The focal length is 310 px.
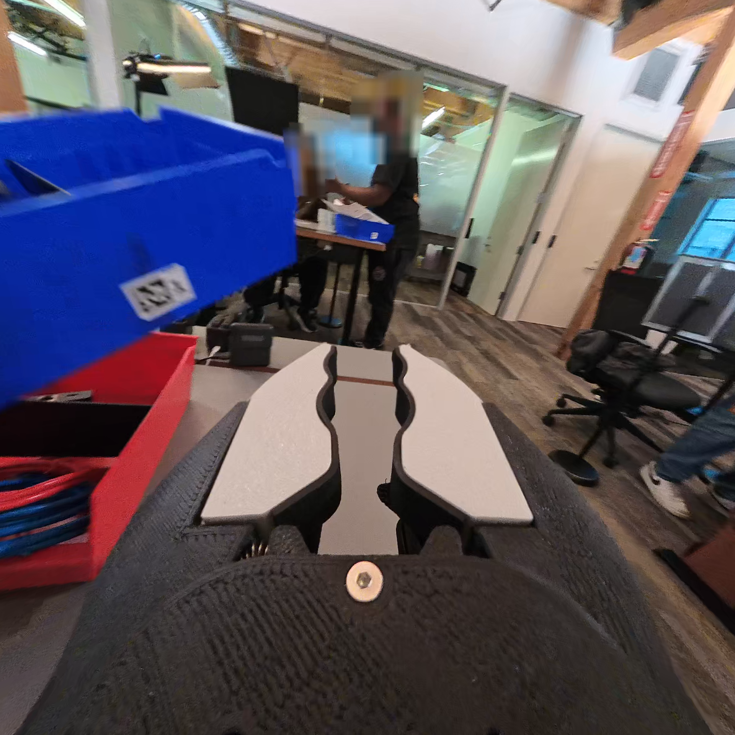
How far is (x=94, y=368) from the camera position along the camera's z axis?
43.2 cm

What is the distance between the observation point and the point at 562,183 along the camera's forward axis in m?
3.72

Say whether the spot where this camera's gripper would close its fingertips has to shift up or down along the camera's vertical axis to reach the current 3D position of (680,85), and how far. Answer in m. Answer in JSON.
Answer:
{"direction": "up", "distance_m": 3.065}

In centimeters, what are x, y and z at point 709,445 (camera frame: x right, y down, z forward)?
(161.7, 36.9, 145.9)

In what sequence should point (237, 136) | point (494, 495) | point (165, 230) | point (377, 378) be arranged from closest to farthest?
point (494, 495)
point (165, 230)
point (237, 136)
point (377, 378)

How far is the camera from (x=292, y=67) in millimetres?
3103

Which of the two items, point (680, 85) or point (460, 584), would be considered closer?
point (460, 584)

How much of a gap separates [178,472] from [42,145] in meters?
0.39

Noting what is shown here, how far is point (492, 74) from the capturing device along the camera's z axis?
3.15m

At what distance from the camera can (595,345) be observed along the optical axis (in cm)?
180.9

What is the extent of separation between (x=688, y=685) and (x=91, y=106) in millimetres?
5816

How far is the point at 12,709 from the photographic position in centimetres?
19.1

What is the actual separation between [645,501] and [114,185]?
2.24 meters

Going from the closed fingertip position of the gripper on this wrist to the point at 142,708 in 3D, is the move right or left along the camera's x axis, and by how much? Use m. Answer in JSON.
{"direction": "left", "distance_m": 0.027}

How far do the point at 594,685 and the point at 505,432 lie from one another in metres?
0.05

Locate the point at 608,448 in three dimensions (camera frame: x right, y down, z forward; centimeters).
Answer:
(152.6, 51.4, 195.6)

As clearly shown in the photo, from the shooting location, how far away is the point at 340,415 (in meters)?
0.52

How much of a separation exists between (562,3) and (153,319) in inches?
187.69

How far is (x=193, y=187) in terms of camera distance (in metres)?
0.20

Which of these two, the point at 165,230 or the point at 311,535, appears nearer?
the point at 165,230

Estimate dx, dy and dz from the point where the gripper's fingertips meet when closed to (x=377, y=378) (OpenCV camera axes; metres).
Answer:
(0.022, 0.031, 0.518)

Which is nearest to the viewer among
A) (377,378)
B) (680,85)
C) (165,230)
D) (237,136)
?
(165,230)

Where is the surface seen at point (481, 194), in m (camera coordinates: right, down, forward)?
(1.631, -2.467, 4.402)

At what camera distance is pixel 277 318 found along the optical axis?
9.163ft

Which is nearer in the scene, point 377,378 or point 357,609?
point 357,609

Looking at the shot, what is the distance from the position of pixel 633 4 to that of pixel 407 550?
4931 millimetres

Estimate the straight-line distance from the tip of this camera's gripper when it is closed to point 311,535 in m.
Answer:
0.24
